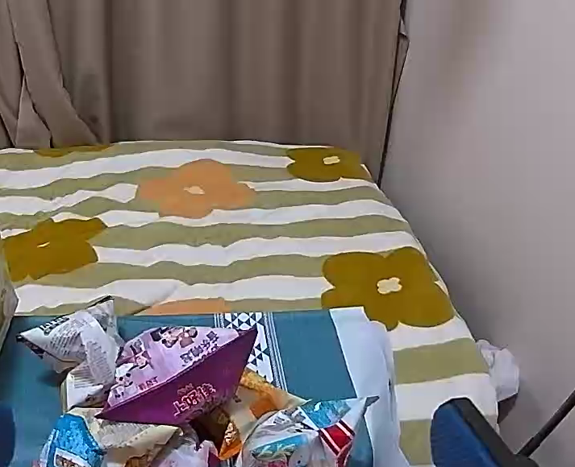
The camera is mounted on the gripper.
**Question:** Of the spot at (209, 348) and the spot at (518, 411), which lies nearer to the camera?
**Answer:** spot at (209, 348)

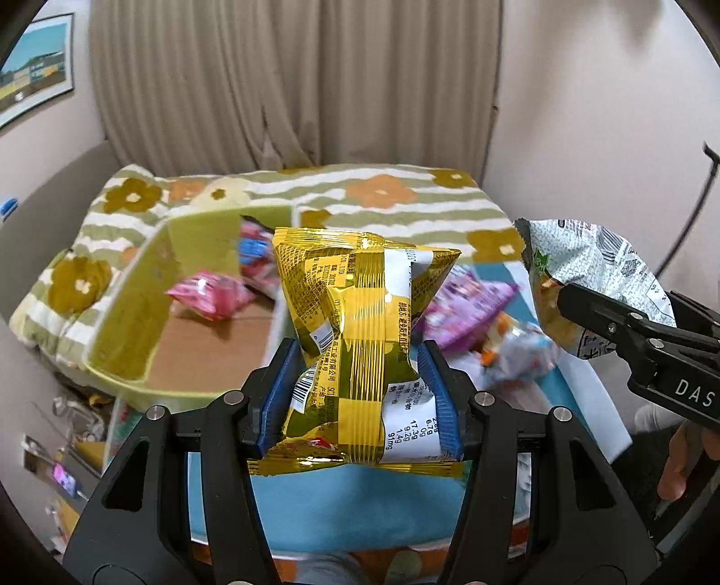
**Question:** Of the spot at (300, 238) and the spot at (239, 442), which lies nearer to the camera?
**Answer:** spot at (239, 442)

